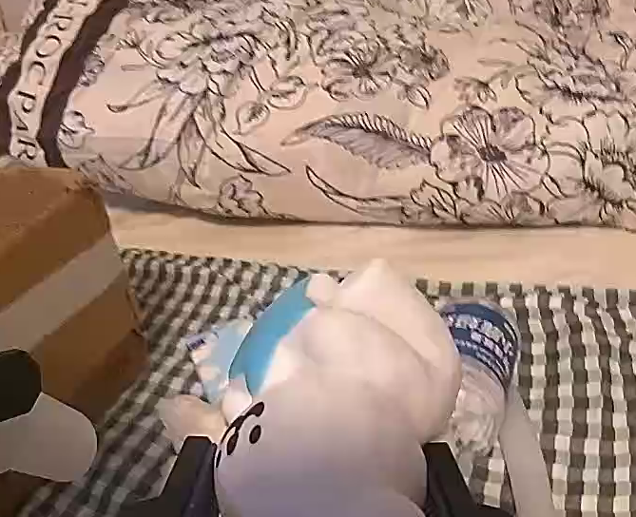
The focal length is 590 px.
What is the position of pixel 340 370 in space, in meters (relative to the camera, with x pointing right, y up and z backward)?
(0.004, -0.020, -0.107)

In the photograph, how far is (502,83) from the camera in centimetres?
51.0

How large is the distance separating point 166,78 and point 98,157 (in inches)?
4.40

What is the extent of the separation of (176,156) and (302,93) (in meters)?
0.14

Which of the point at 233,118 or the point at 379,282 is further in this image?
the point at 233,118

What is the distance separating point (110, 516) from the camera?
0.987ft

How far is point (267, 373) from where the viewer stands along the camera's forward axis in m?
0.11

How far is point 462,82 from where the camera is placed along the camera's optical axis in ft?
1.69

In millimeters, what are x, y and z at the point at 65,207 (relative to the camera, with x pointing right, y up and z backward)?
(-149, 32, -326)

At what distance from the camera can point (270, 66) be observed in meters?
0.56

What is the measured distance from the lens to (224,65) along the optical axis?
564 millimetres

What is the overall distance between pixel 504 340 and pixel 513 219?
212 millimetres

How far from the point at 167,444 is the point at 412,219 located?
0.30 meters

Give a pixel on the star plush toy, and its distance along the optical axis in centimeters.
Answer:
(337,427), 9.6 centimeters

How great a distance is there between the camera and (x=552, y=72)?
0.52 meters

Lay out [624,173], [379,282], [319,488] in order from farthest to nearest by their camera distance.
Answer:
[624,173], [379,282], [319,488]

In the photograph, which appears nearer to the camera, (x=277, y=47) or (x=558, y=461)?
(x=558, y=461)

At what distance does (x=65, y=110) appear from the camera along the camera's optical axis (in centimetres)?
59.3
